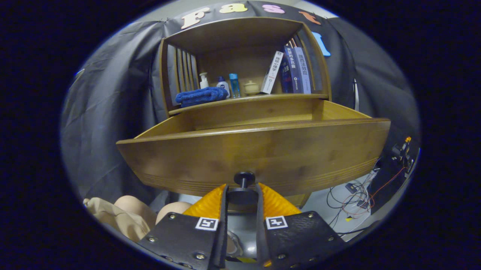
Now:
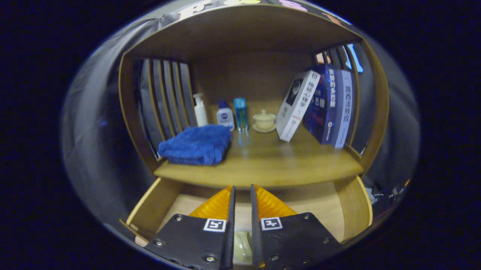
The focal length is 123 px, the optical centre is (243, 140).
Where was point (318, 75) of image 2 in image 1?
[282, 53]
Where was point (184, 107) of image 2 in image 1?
[192, 82]
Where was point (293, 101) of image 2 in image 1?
[269, 70]
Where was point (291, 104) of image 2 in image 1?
[268, 73]
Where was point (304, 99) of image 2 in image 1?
[274, 66]
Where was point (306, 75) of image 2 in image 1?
[274, 54]
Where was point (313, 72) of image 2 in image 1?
[278, 52]
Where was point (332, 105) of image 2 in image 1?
[293, 67]
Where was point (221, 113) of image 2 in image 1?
[220, 84]
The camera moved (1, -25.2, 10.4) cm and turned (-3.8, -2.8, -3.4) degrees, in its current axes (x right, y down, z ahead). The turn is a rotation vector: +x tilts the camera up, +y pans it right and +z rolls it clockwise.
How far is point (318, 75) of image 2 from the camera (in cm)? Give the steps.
Same point in image 1: (282, 53)
Lens distortion: too large to triangulate
Depth ≈ 24.3 cm
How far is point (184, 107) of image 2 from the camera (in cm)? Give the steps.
Same point in image 1: (192, 82)
Lens distortion: too large to triangulate
Depth ≈ 41.3 cm
